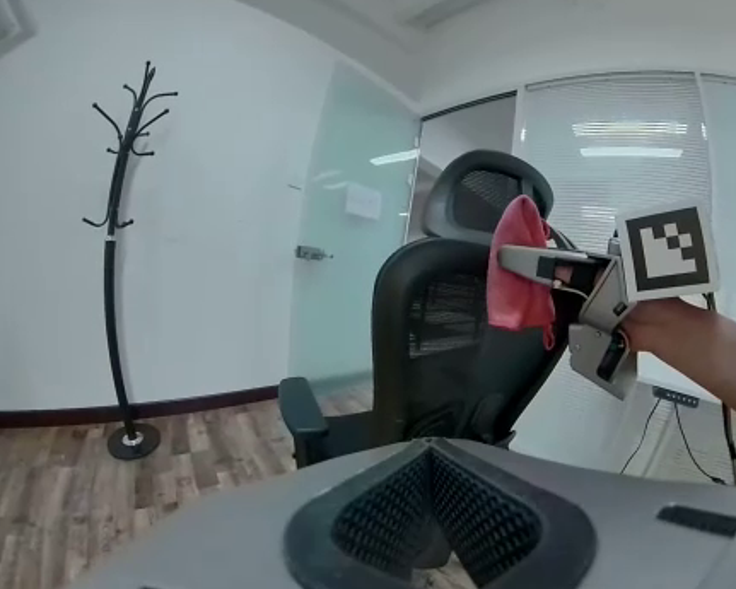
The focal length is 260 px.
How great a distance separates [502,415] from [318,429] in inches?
17.21

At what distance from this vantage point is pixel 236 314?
1.507m

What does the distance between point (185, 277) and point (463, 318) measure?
1515mm

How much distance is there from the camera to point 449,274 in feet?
0.905

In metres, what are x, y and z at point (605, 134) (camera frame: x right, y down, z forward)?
(1.250, -0.935, 0.922)

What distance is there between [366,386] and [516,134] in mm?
2189

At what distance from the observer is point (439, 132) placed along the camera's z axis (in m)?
1.933

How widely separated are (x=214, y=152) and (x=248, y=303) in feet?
2.856

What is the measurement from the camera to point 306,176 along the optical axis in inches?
63.19

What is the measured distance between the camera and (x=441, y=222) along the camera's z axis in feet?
1.192

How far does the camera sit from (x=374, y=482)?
75 mm

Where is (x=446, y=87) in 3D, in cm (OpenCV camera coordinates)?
(58.0, -177.0, 179.6)

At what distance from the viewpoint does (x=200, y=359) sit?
1421 mm

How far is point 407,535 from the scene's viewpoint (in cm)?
7.7

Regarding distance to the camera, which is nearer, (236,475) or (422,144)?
(236,475)

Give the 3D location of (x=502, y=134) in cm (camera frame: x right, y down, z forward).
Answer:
(89.1, -115.3, 148.6)

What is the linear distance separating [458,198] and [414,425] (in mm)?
388

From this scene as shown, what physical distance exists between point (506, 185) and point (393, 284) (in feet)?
0.962

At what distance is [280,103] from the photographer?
142.1cm

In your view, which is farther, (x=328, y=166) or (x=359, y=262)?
(x=359, y=262)

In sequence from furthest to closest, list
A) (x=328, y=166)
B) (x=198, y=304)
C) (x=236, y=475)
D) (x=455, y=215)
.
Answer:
(x=328, y=166) → (x=198, y=304) → (x=236, y=475) → (x=455, y=215)

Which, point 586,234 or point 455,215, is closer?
point 455,215

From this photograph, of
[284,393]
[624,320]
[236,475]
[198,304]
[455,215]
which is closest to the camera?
[624,320]
